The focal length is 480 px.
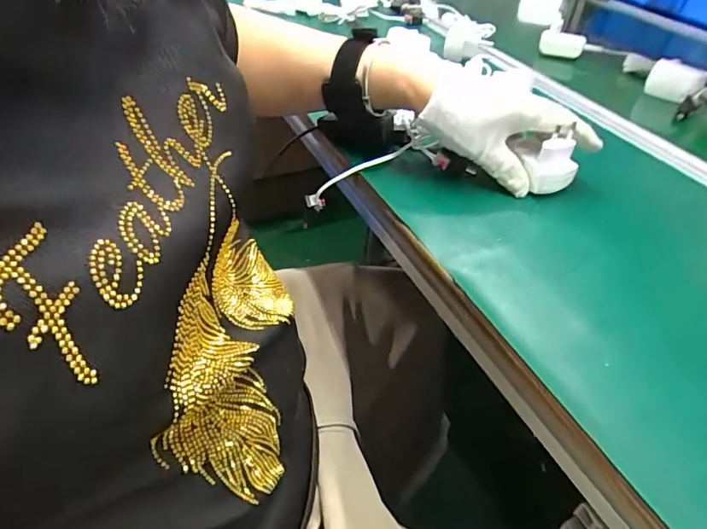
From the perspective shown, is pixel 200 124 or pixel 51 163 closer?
pixel 51 163

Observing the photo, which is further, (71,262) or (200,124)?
(200,124)

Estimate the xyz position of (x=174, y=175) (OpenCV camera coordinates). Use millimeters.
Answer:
(-74, -37, 199)

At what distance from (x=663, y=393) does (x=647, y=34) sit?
0.696 meters

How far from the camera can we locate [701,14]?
0.797 metres

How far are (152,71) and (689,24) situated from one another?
3.076ft

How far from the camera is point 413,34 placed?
0.628 m

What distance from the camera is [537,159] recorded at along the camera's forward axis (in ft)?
1.325

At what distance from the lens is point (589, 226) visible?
0.617 metres

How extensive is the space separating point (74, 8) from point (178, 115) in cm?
5.3

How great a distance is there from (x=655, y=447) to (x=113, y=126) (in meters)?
0.440

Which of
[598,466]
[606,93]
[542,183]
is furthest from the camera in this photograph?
[606,93]

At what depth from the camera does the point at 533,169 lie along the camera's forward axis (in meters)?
0.404

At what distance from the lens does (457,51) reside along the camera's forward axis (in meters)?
0.649

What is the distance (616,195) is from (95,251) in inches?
23.68

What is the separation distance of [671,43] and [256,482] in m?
0.845

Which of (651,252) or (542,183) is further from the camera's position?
(651,252)

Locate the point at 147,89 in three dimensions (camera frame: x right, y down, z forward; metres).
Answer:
(-0.087, -0.074, 0.203)

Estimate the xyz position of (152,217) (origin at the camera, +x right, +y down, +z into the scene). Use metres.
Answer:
(-0.075, -0.018, 0.180)

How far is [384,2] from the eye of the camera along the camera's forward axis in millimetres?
835

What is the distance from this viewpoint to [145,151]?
19.3 cm

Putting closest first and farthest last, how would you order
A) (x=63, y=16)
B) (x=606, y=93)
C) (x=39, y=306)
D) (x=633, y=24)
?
(x=39, y=306), (x=63, y=16), (x=606, y=93), (x=633, y=24)

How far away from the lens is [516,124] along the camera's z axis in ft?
1.324
